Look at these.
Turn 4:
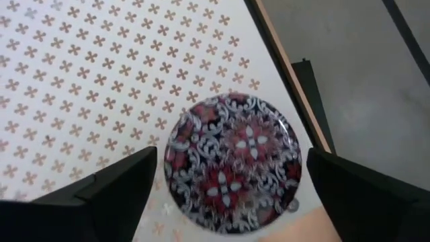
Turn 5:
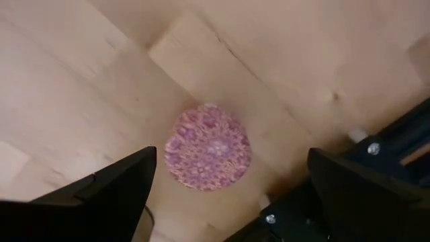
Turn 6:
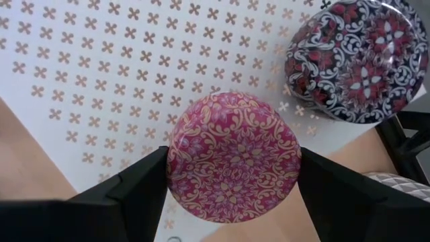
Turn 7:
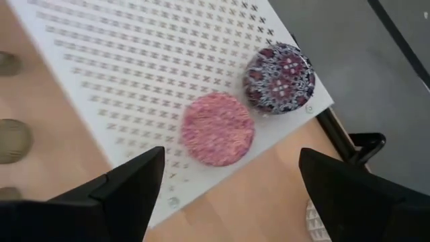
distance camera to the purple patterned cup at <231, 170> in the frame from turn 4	9.3 centimetres
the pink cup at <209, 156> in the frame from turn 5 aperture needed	5.6 centimetres
